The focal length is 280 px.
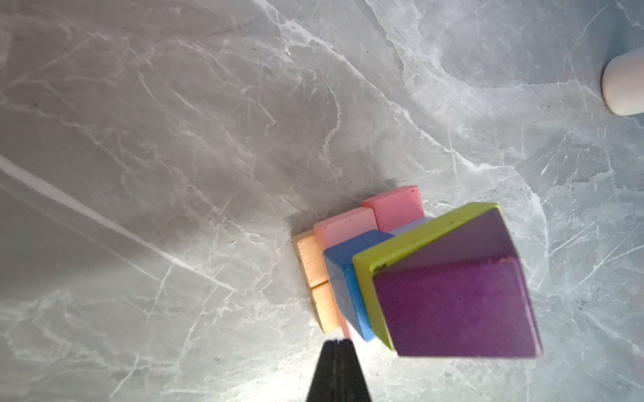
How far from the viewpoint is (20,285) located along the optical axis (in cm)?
12.8

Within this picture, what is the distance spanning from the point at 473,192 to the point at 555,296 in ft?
0.395

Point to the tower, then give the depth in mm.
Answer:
(455, 305), 79 mm

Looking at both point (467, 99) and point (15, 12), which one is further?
point (467, 99)

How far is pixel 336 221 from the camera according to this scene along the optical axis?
136 millimetres

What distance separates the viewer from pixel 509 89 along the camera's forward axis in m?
0.203

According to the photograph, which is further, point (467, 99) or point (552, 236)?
point (552, 236)

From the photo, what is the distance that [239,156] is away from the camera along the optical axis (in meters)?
0.151

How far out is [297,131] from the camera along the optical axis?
0.522ft

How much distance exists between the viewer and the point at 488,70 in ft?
0.647

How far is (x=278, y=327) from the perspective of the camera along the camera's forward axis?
0.524ft

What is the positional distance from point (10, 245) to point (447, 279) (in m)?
0.173

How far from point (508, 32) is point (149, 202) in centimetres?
26.0

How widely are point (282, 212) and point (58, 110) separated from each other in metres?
0.106

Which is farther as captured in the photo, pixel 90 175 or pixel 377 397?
pixel 377 397

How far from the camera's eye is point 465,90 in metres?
0.191

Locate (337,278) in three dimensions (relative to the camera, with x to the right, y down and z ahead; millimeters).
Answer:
(7, 30, 119)

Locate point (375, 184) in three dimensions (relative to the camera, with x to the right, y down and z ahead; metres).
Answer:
(0.033, -0.010, 0.174)
